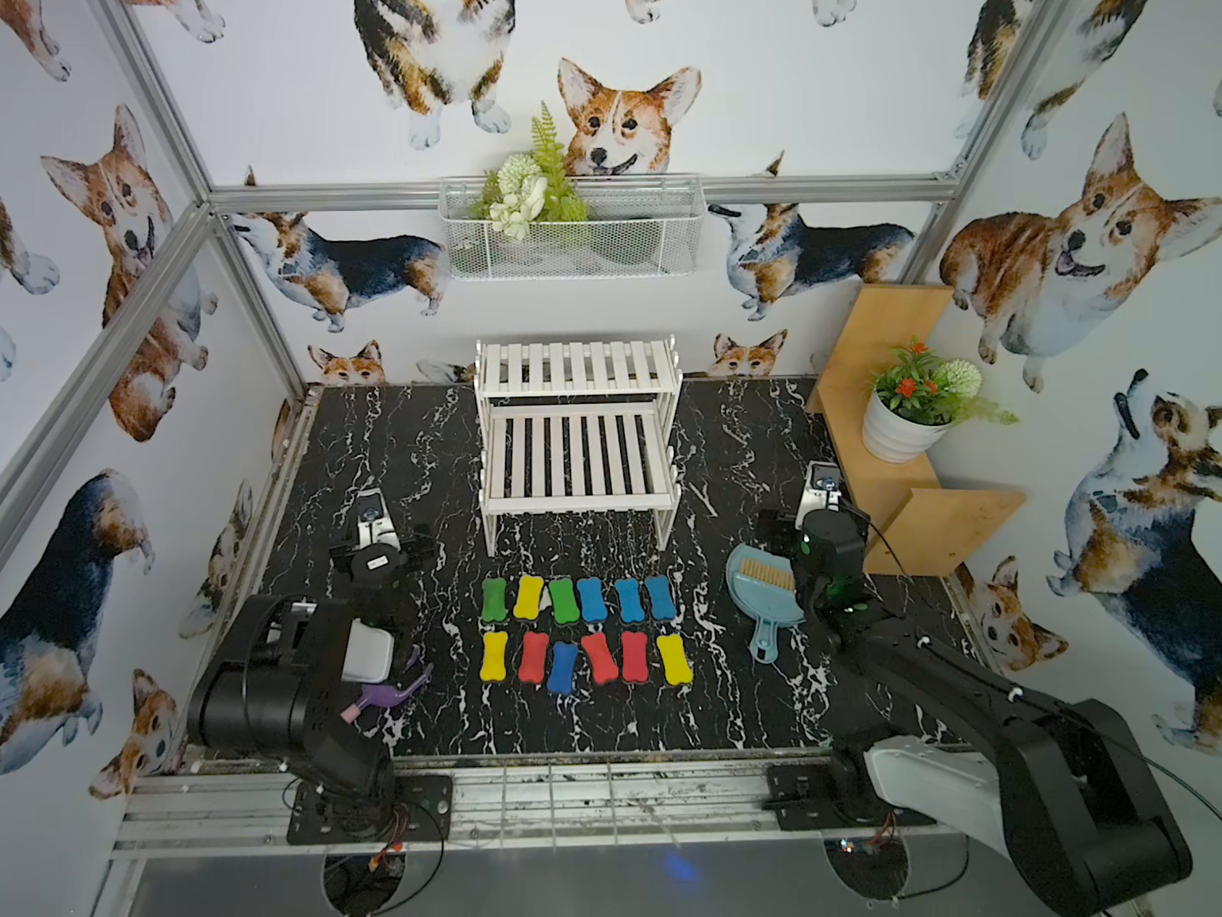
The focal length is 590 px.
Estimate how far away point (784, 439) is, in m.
1.149
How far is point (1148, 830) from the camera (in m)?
0.422
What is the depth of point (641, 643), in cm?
87.2
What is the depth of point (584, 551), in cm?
99.3
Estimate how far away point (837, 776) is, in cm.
68.5
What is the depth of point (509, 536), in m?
1.011
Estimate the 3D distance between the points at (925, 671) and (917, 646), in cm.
3.2
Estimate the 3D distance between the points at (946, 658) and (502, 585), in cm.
59.1
